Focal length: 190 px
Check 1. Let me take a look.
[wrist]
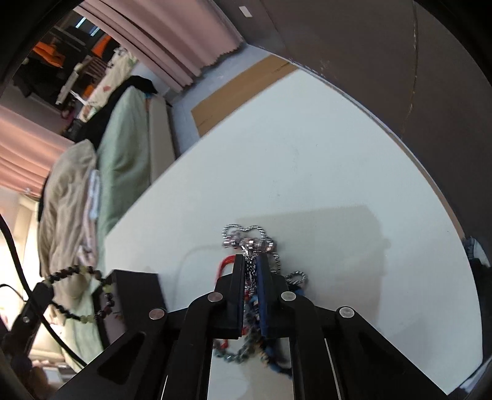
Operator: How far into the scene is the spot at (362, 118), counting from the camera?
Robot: 12.6 cm
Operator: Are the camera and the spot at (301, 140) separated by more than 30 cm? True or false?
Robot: false
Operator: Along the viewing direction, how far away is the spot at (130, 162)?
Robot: 53.5 cm
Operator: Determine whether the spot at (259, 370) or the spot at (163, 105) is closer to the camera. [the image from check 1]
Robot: the spot at (259, 370)
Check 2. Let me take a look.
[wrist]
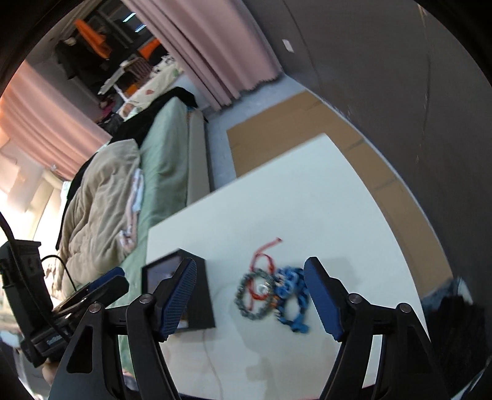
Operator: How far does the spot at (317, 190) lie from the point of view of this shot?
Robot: 25.4 cm
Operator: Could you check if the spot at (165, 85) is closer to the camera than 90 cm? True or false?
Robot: false
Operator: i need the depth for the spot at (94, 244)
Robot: 42.7 cm
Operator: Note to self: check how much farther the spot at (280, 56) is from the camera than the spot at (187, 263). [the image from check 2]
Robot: 101.3 cm
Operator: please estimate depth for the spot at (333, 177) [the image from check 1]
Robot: 13.0 cm
